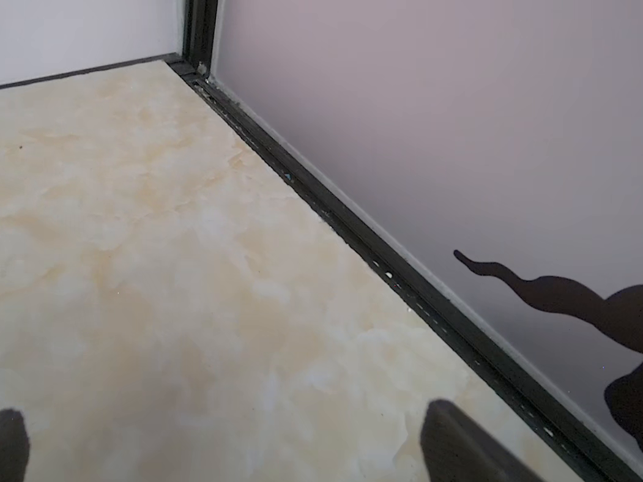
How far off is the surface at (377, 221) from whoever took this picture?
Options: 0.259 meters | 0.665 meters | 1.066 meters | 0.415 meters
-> 0.415 meters
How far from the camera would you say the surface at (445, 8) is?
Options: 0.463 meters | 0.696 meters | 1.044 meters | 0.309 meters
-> 0.309 meters
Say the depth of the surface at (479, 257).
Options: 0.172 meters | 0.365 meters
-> 0.365 meters
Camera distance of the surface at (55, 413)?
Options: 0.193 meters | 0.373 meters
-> 0.193 meters
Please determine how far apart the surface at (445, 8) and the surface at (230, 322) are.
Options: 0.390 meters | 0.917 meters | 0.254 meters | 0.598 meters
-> 0.254 meters
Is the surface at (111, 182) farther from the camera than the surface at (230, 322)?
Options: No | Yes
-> Yes
